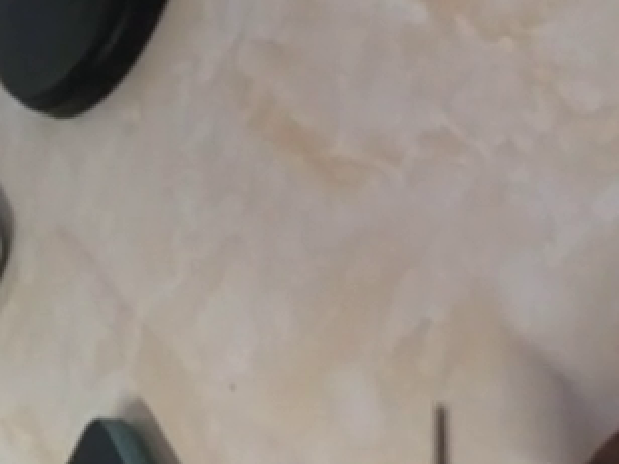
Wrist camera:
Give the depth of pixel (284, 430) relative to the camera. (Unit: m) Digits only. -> 0.249
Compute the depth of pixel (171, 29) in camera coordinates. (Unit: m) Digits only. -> 0.315
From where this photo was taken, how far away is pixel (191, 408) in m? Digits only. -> 0.278
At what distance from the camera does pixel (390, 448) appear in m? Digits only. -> 0.223
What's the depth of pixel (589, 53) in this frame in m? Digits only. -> 0.199
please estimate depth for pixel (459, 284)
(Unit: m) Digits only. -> 0.215
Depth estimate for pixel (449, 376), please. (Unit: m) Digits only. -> 0.214
